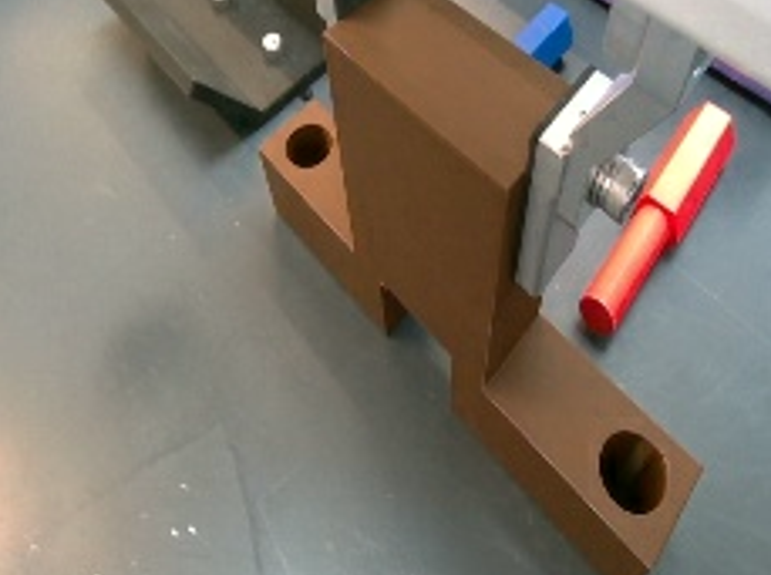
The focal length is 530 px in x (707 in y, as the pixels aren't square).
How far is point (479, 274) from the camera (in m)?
0.132
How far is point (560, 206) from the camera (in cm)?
11.2
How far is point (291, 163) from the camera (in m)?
0.209
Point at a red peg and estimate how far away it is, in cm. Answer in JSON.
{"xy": [698, 152], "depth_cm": 21.8}
